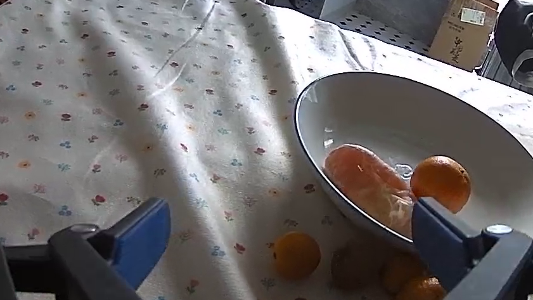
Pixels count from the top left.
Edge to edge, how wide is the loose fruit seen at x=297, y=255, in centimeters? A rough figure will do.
Just about 3 centimeters.
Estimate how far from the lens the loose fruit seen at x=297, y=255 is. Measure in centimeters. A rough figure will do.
Depth: 24 centimeters.
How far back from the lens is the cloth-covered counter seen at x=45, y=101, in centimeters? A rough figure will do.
That's 30 centimeters.
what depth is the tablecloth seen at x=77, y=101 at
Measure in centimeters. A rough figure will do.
Approximately 31 centimeters.
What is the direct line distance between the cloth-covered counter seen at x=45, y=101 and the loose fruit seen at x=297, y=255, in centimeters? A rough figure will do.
Best guess: 20 centimeters.
